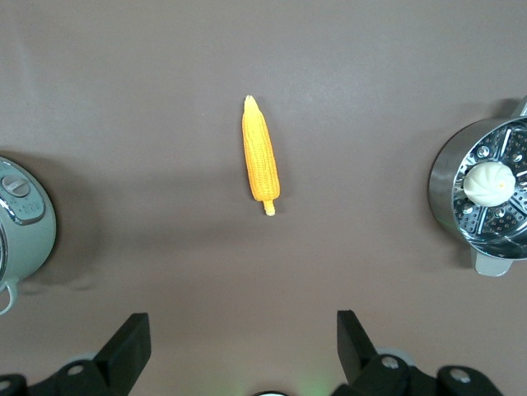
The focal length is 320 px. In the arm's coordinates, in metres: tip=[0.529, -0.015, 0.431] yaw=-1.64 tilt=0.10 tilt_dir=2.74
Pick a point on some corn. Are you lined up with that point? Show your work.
Corn: at (264, 181)
Going straight down, the gripper lands at: (264, 186)
Offset right in the picture ≈ 0.000 m
Offset up in the picture ≈ 0.008 m
Picture right, in the arm's axes = (cos(yaw), sin(yaw)) = (cos(-1.64), sin(-1.64)) = (-0.069, -0.998)
Picture up, in the arm's axes = (-sin(yaw), cos(yaw)) = (0.998, -0.069)
Move = offset right * picture right + offset up * picture up = 0.000 * (-0.069, -0.998) + 0.008 * (0.998, -0.069) = (0.008, -0.001) m
New position = tip + move = (0.529, -0.015) + (0.008, -0.001) = (0.537, -0.016) m
Distance to move = sqrt(0.008^2 + (-0.001)^2) = 0.008 m
Lined up (within 0.02 m)? 0.008 < 0.02, so yes
